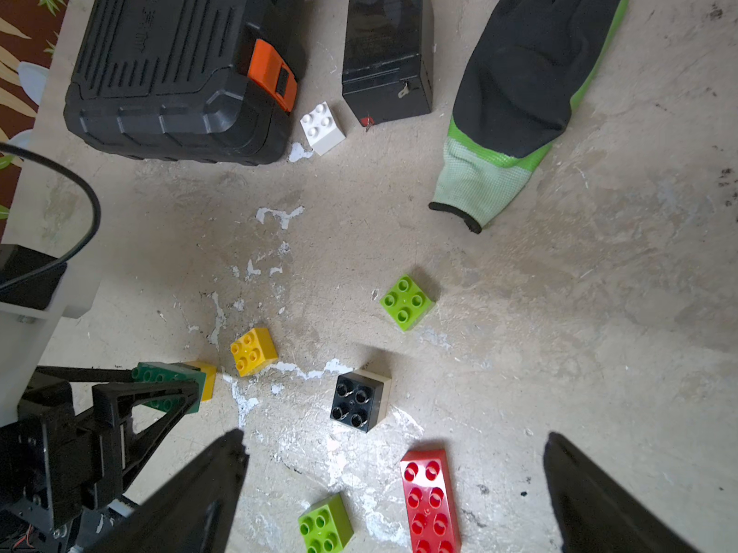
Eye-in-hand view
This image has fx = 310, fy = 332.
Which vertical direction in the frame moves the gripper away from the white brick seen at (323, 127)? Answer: down
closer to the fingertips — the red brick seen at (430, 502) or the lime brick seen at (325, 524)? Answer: red brick
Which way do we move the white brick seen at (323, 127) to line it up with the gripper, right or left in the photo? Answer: right
